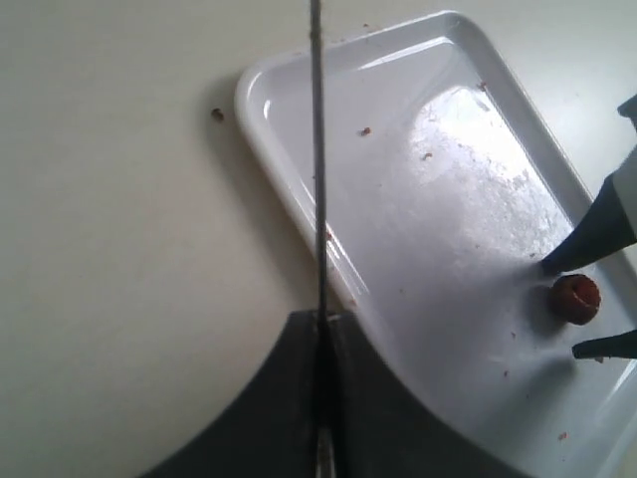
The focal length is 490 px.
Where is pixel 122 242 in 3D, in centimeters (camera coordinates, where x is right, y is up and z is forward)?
(-7.4, -1.0, 18.7)

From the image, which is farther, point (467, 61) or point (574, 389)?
point (467, 61)

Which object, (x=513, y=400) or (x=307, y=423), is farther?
(x=513, y=400)

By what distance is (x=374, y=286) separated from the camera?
0.748ft

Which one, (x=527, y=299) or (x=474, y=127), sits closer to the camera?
(x=527, y=299)

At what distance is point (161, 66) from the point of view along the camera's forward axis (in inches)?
8.66

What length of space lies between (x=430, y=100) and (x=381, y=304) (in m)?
0.128

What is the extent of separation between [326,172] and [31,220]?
0.124 m

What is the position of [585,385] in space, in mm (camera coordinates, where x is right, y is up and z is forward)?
(145, -91, 268)

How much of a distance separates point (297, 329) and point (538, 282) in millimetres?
216

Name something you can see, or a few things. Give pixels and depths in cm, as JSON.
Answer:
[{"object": "skewer", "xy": [318, 158], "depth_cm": 23.4}, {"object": "date", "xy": [576, 298], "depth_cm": 26.0}, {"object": "tray floor", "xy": [429, 199], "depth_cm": 26.0}]

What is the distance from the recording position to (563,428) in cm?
25.2

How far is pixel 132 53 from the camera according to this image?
0.216m

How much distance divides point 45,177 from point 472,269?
0.201 metres

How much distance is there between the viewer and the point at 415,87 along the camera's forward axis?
0.284 meters

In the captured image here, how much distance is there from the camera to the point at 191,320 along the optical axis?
189 mm

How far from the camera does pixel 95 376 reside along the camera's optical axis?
16.9cm

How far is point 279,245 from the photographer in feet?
0.705
